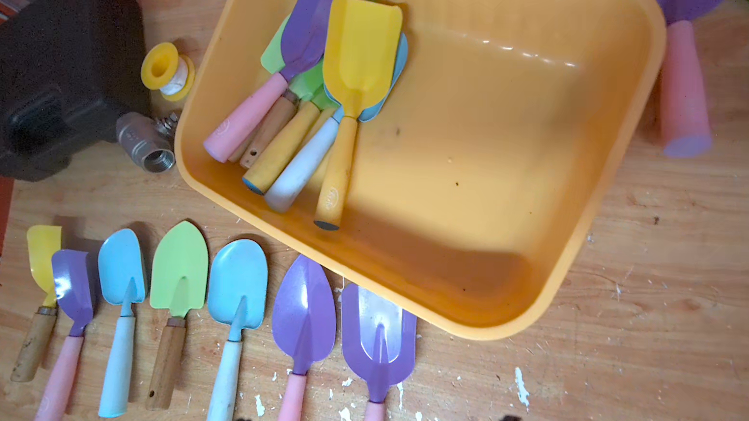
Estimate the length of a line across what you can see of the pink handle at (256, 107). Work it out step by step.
Physical size ≈ 10.4 cm
Opposite edges: (211, 155), (284, 79)
Apparent size = sqrt((284 - 211)^2 + (155 - 79)^2) = 105 px
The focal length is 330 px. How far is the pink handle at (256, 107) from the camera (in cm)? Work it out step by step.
Distance = focal length * physical size / apparent size = 330 * 10.4 / 105 = 32.7 cm
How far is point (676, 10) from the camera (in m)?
0.26
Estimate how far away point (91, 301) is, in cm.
40.7
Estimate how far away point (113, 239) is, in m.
0.40
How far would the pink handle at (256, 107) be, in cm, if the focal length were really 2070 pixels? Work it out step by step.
Distance = focal length * physical size / apparent size = 2070 * 10.4 / 105 = 205.0 cm
